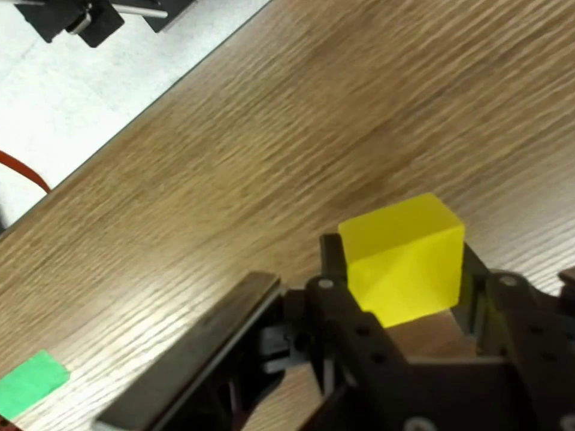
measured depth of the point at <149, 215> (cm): 20.5
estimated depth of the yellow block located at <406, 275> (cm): 14.0
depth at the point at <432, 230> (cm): 13.6
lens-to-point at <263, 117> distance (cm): 18.2
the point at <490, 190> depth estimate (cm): 18.6
